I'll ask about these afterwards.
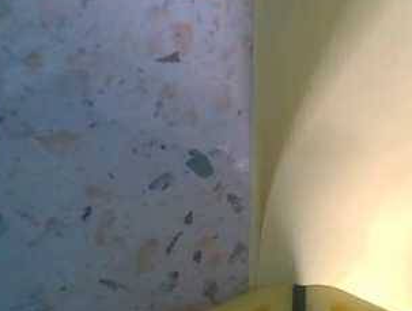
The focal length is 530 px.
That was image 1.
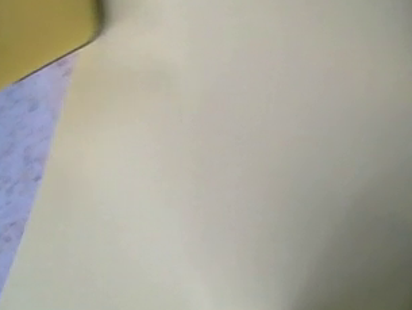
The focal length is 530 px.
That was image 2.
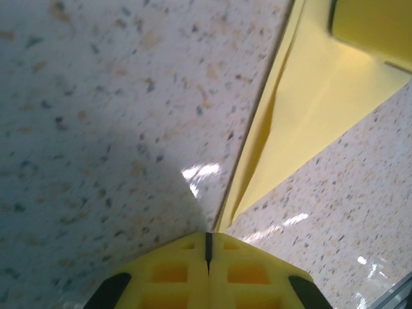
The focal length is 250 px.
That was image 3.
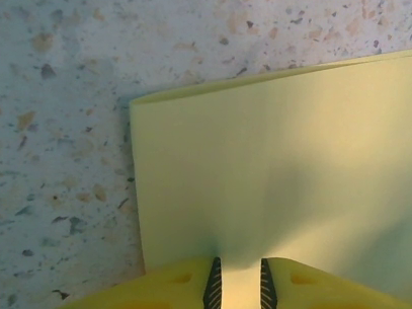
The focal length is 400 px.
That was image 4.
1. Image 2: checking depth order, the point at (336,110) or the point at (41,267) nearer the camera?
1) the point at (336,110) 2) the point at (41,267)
1
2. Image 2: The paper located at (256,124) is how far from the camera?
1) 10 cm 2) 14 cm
1
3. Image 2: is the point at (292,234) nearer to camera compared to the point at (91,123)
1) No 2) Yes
2
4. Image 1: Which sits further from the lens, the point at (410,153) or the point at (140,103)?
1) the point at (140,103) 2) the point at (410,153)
2
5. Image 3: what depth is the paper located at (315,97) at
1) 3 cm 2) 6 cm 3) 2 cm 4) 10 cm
4
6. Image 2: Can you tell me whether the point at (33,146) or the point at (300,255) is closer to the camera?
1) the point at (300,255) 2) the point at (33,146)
1
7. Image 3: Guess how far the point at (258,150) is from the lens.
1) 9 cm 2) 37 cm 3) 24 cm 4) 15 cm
1
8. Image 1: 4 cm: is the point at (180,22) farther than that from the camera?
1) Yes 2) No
1
